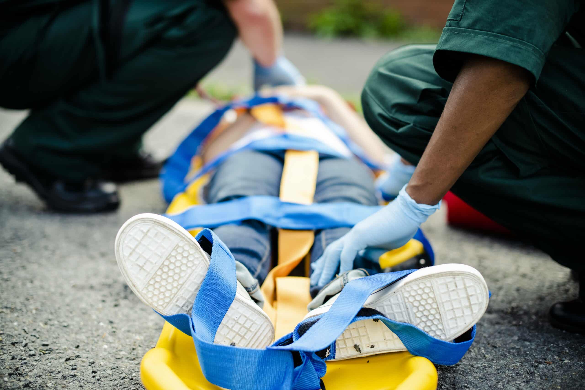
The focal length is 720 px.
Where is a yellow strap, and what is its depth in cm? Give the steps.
Position in the image: (289, 239)
Edges: (280, 109), (287, 332)
Apparent span = √((287 - 280)² + (332 - 109)²) = 223 px
True span ≈ 42.8 cm
Distance = focal length · true span / apparent span = 720 · 42.8 / 223 = 138.2 cm
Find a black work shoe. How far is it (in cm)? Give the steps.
Position in the image: (132, 168)
Edges: (103, 172), (164, 163)
Apparent span = √((164 - 103)² + (172 - 163)²) = 62 px
True span ≈ 17.1 cm
Distance = focal length · true span / apparent span = 720 · 17.1 / 62 = 198.6 cm
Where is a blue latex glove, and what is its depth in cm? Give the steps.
Position in the image: (373, 235)
Edges: (310, 275), (439, 202)
Apparent span = √((439 - 310)² + (275 - 202)²) = 148 px
True span ≈ 24.3 cm
Distance = focal length · true span / apparent span = 720 · 24.3 / 148 = 118.2 cm
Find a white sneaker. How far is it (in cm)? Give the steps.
Position in the image: (417, 307)
Edges: (336, 341), (485, 285)
Apparent span = √((485 - 336)² + (341 - 285)²) = 159 px
True span ≈ 23.8 cm
Distance = focal length · true span / apparent span = 720 · 23.8 / 159 = 107.8 cm
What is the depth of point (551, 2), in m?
1.022
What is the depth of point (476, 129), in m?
1.052
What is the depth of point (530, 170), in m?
1.177
